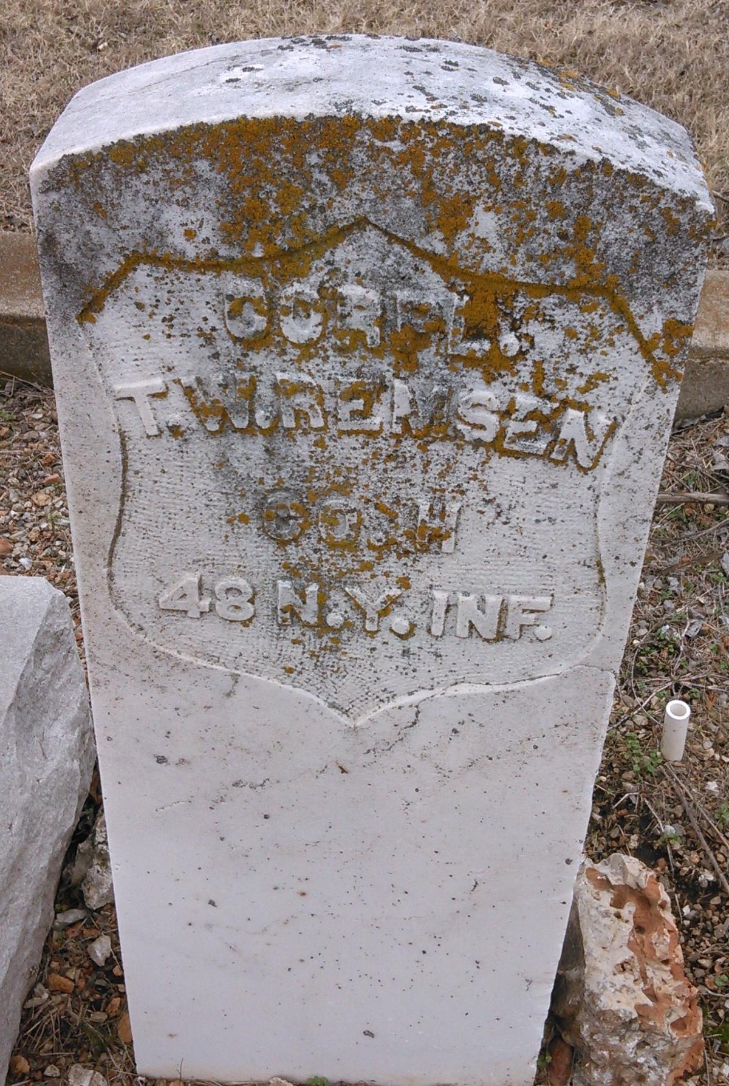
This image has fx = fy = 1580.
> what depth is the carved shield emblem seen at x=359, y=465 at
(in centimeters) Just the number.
78.8
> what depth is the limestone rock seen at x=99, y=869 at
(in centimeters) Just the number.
116.1
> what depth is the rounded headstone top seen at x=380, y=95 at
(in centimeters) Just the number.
71.0
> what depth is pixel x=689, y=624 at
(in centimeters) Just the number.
142.6
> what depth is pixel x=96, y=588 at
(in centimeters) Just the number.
83.9
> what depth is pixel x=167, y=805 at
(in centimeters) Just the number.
93.8
